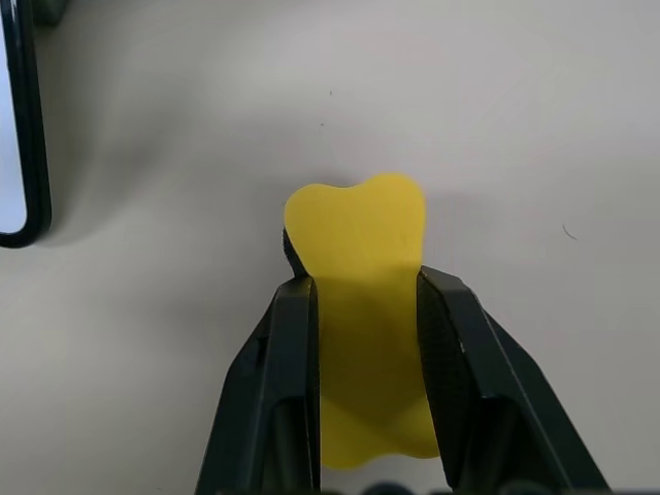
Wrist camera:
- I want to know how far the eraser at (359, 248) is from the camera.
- Roughly 3.7 in.
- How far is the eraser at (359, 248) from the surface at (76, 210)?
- Roughly 3.1 in.
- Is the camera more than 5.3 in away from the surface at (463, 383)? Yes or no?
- No.
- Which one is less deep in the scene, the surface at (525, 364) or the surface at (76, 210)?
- The surface at (525, 364).
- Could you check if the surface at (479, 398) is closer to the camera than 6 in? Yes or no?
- Yes.
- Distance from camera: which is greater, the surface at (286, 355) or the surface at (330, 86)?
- The surface at (330, 86).
